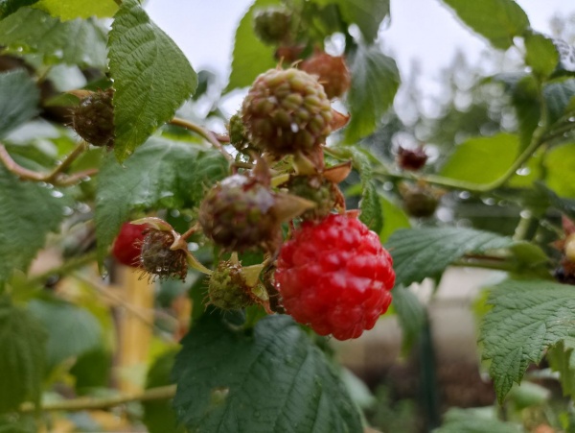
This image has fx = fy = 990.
The green leaf at (152, 183) and the ripe red raspberry at (335, 276) sit about 0.054 meters from each other.
Measured from the camera, the closer of the green leaf at (152, 183) and the ripe red raspberry at (335, 276) is the ripe red raspberry.
The estimated depth of the unripe green raspberry at (287, 112) from the camera is 0.150 meters.
